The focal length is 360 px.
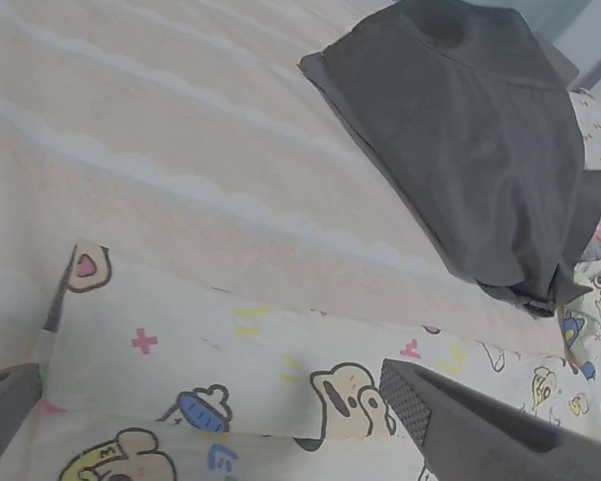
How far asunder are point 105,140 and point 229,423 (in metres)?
0.129

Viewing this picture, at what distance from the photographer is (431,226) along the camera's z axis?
252 millimetres

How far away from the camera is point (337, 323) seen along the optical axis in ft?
0.508

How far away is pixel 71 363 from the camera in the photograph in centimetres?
9.0

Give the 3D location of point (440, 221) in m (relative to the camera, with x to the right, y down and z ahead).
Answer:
(0.096, -0.012, 0.247)

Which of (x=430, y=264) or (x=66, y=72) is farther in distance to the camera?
(x=430, y=264)

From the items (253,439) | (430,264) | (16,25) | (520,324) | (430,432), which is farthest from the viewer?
(520,324)

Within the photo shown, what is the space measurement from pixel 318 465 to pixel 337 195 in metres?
0.145

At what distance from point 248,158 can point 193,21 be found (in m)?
0.149

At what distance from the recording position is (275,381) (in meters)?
0.127

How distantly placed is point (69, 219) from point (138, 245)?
0.028 m

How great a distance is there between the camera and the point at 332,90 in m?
0.278

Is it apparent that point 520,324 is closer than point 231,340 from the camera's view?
No

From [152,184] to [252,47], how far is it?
185 mm

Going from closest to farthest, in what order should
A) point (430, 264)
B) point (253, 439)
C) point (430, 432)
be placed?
point (430, 432)
point (253, 439)
point (430, 264)

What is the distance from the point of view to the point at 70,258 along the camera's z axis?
0.356 ft

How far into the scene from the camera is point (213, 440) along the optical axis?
0.349ft

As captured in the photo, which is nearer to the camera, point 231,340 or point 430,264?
point 231,340

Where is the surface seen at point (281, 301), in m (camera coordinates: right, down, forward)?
(-0.008, 0.026, 0.154)

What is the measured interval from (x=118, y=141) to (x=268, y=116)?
107 millimetres

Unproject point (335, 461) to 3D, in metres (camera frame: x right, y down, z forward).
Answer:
(0.016, 0.081, 0.127)

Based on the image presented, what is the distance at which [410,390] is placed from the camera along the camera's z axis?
96mm

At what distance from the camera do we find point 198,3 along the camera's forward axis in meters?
0.269
